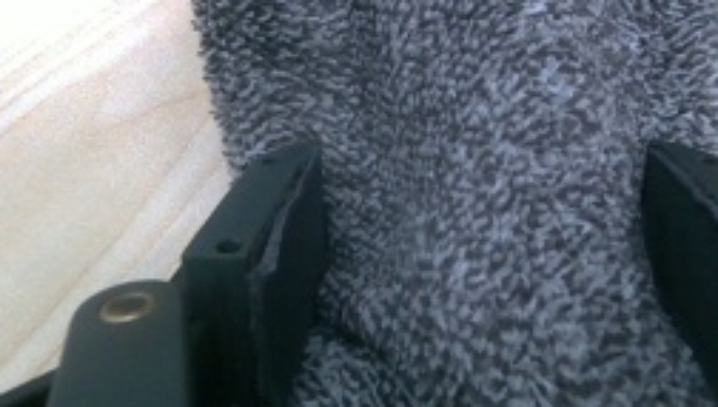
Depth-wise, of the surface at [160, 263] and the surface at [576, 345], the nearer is the surface at [576, 345].
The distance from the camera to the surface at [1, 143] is 12.8cm.
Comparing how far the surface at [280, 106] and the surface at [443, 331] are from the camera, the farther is the surface at [280, 106].
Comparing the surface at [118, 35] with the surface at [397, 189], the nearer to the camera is the surface at [397, 189].
